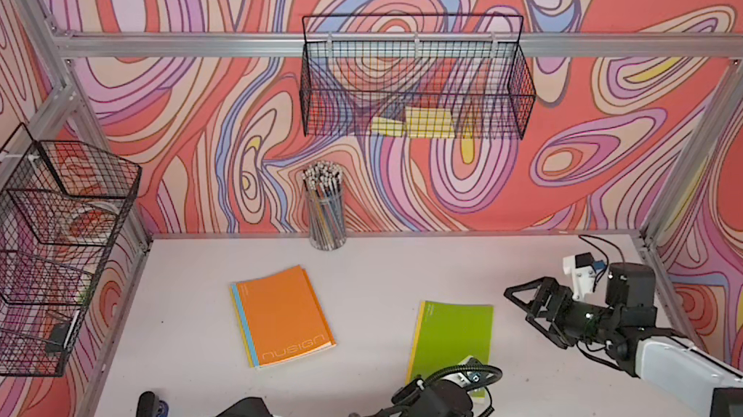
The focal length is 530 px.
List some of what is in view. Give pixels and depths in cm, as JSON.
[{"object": "metal pen cup", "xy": [326, 195], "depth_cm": 109.0}, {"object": "yellow sticky notes", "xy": [431, 124], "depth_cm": 84.1}]
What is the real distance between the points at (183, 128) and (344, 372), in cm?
57.4
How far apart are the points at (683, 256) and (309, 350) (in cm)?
82.9
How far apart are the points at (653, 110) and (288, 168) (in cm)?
73.1
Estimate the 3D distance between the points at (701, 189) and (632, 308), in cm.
51.6
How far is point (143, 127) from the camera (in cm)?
104.7
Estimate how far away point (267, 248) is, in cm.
122.1
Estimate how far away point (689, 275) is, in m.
1.141
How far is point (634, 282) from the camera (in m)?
0.731
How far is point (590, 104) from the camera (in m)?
1.031
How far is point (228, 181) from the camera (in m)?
1.153
